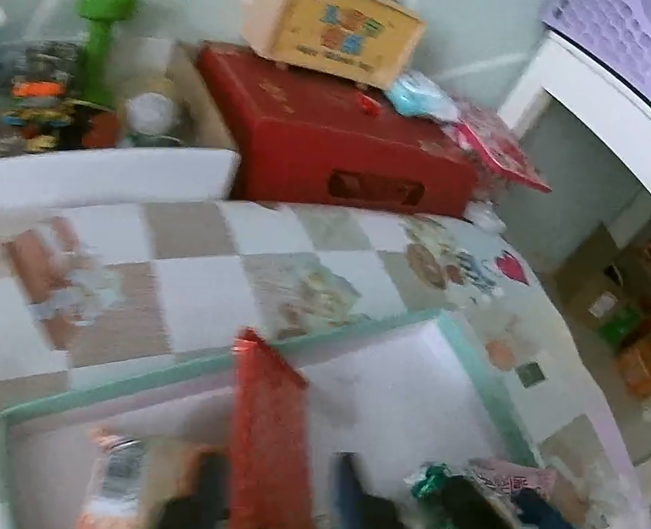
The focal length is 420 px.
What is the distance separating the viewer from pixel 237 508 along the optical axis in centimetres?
13.4

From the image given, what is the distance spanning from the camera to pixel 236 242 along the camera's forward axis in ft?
0.961

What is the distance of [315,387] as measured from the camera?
0.786 feet

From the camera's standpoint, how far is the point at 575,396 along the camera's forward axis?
33.4cm

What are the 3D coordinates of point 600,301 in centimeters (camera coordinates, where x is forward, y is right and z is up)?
(142.5, 110.5, -7.8)

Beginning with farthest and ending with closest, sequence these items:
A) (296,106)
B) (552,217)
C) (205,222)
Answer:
1. (552,217)
2. (296,106)
3. (205,222)

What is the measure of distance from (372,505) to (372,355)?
0.625ft

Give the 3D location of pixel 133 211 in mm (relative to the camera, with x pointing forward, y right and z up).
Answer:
(274, -132, 42)

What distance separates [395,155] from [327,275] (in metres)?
0.222

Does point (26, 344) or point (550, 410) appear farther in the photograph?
point (550, 410)

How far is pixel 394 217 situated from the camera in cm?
40.9

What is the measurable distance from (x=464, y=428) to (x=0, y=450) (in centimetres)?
28.0

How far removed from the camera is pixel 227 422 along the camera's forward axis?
203 millimetres

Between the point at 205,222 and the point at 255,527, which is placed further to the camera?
the point at 205,222

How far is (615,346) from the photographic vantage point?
151.7 cm

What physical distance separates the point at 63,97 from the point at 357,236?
0.350 m

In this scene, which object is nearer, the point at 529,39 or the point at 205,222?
the point at 205,222

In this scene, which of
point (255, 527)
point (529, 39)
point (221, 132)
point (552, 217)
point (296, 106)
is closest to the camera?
point (255, 527)

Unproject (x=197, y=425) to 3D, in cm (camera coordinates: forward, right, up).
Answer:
(19.5, -6.5, -8.1)

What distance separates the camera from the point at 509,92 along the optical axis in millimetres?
780

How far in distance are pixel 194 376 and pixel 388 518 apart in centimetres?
14.1

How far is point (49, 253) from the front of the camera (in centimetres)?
22.1

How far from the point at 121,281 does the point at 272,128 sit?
21.1cm
